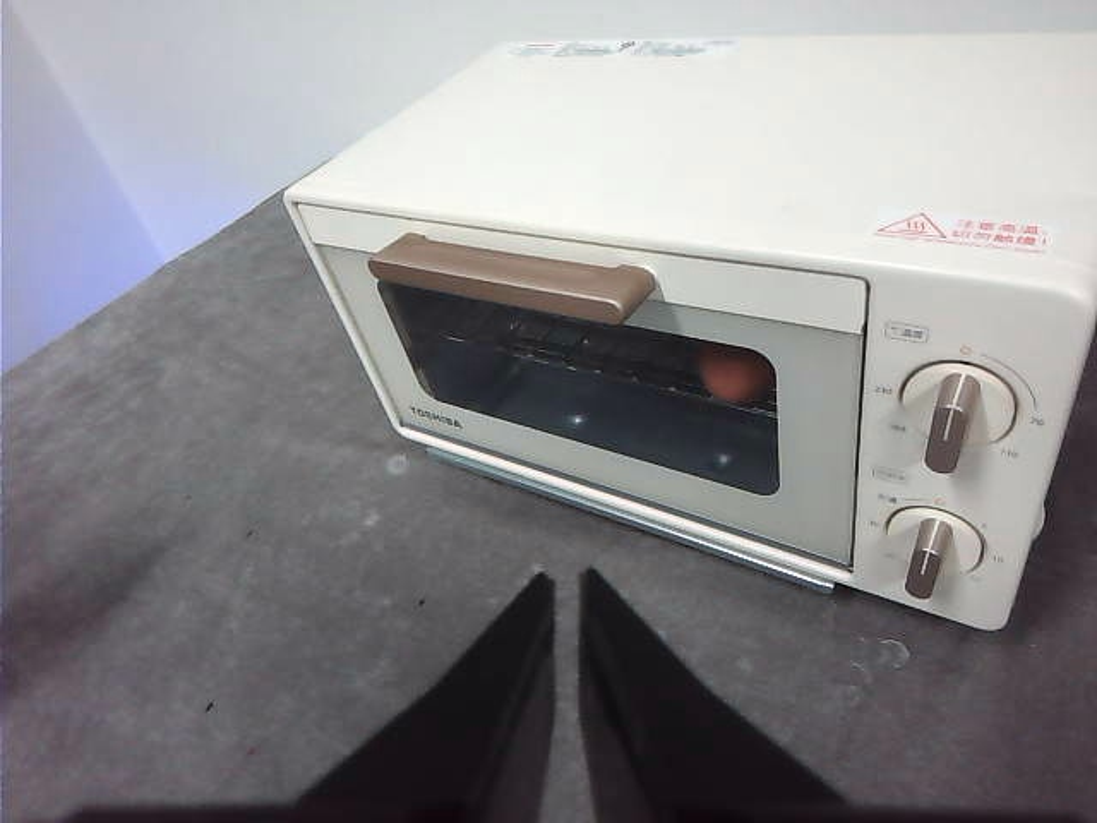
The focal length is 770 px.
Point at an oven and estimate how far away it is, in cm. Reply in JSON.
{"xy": [720, 153], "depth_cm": 33.5}
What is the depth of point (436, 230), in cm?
36.3
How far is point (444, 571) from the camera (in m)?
0.46
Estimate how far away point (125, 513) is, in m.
0.55
